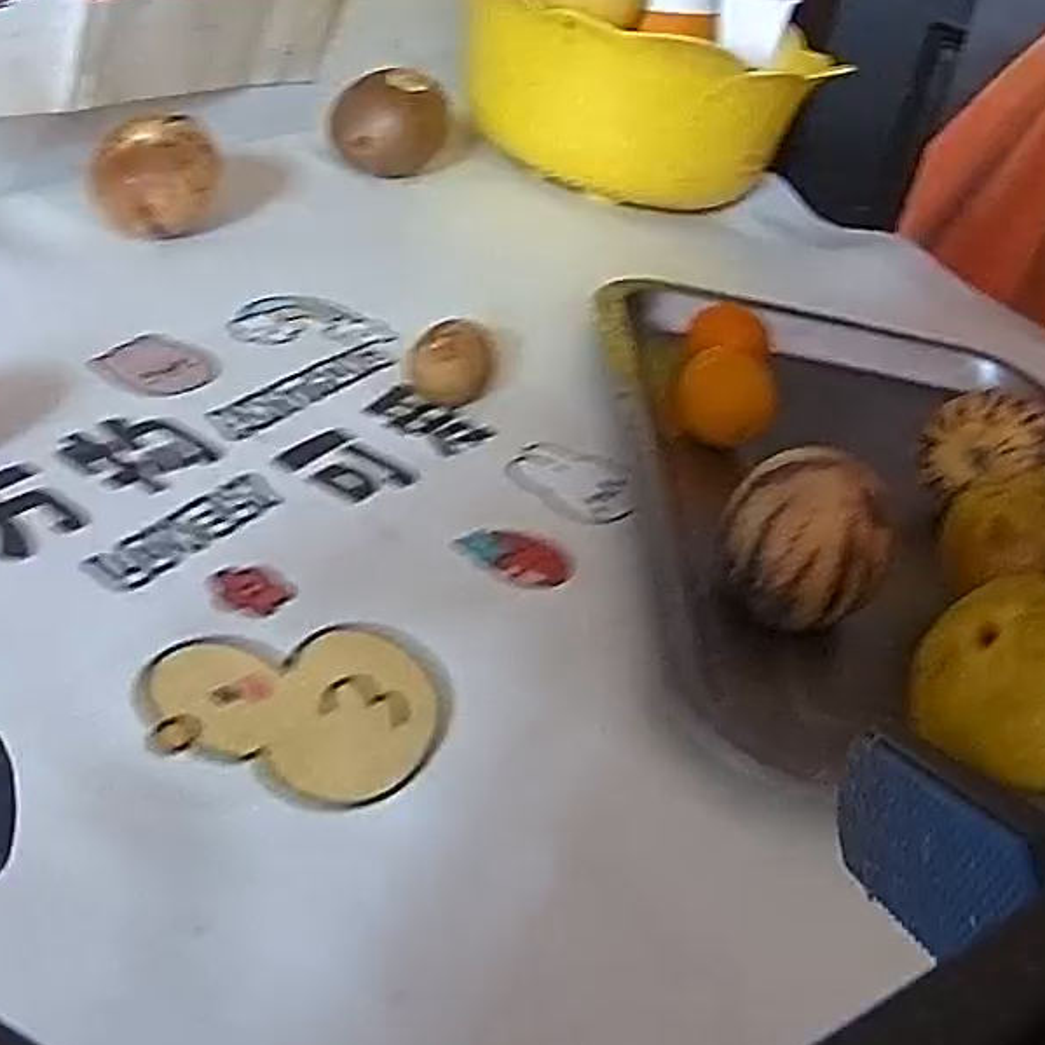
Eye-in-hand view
Q: Which way must the brown round fruit at (389, 122) move to reach the yellow bowl at (670, 122), left or right?
A: right
Q: Does the brown round fruit at (389, 122) span less than 30 millimetres in width?
A: no
